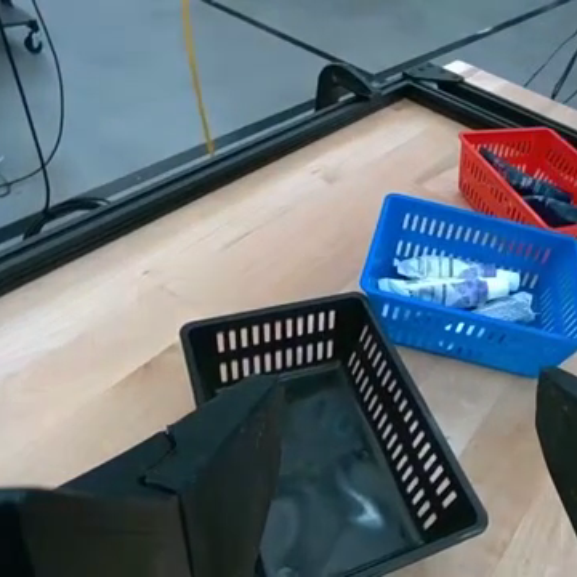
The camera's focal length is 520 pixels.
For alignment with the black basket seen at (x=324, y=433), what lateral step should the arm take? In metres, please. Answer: left: 0.032 m
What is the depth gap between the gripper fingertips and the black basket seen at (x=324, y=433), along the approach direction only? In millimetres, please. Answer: 167 mm
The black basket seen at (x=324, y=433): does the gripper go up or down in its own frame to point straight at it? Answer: down
